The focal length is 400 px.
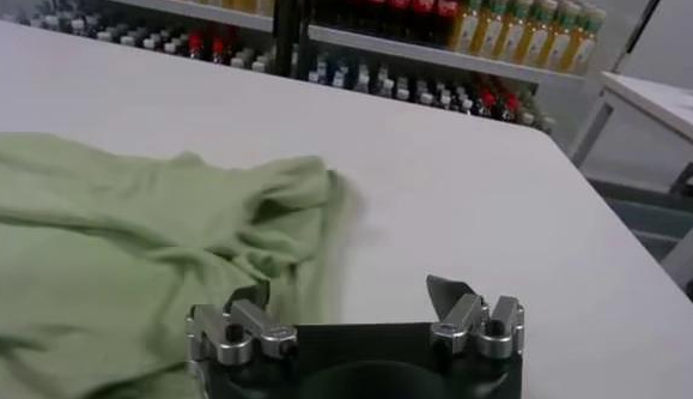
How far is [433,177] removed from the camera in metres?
0.426

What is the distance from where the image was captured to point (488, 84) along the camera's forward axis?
1.413 m

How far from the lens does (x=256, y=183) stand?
0.332m

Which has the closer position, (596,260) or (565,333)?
(565,333)

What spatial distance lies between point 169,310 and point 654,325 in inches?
13.72

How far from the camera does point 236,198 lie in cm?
31.5

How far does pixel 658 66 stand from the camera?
1.742 m

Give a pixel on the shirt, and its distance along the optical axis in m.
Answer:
(122, 254), 0.261 m

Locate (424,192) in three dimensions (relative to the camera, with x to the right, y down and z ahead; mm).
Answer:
(78, -7, 400)

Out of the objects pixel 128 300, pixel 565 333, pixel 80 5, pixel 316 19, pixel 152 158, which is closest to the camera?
pixel 128 300

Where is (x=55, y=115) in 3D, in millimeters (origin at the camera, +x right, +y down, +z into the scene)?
(-290, -83, 389)

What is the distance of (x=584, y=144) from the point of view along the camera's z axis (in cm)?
115.6

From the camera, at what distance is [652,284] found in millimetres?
345

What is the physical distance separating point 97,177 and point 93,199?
30 millimetres

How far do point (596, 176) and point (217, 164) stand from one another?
2.258 m

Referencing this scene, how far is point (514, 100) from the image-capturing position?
1.334m

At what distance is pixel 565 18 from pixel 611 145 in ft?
3.613

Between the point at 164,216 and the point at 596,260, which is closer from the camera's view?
the point at 164,216
